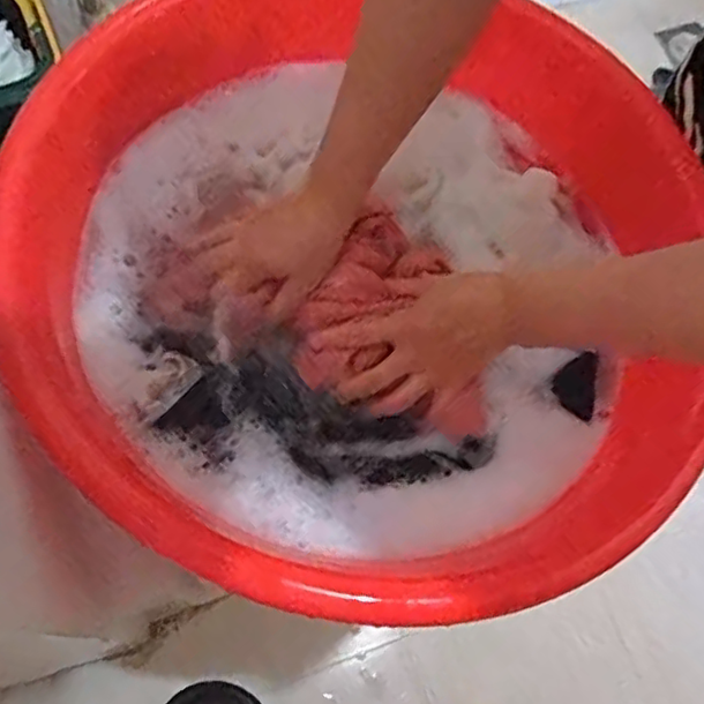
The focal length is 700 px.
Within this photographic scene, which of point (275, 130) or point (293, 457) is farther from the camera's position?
point (275, 130)

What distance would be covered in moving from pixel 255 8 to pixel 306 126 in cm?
9.9

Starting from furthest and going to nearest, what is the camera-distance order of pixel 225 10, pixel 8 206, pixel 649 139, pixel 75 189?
1. pixel 649 139
2. pixel 225 10
3. pixel 75 189
4. pixel 8 206

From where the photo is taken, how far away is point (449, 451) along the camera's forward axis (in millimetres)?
540

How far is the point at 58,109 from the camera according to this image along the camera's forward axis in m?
0.521

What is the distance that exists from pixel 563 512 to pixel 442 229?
10.02 inches

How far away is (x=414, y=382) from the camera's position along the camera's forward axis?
1.782ft

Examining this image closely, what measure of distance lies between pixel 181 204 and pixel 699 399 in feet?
1.378

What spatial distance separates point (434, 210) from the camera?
24.27 inches

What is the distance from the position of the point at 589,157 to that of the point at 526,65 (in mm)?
97

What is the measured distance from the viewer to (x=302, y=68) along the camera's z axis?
25.53 inches

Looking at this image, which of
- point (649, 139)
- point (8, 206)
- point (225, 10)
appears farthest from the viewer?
point (649, 139)

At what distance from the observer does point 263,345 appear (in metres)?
0.553

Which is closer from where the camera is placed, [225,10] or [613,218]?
[225,10]

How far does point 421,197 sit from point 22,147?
1.055 ft

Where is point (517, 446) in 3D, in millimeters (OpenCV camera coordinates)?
(126, 74, 550)

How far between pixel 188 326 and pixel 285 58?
0.260m

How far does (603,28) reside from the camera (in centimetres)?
149.2

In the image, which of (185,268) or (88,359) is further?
(185,268)

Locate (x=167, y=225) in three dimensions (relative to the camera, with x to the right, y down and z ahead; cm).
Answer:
(-15.3, -10.3, 57.9)

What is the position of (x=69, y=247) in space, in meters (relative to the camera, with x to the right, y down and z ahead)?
(-0.220, -0.081, 0.533)

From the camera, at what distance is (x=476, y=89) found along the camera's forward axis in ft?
2.123

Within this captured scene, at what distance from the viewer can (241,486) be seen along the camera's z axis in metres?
0.495
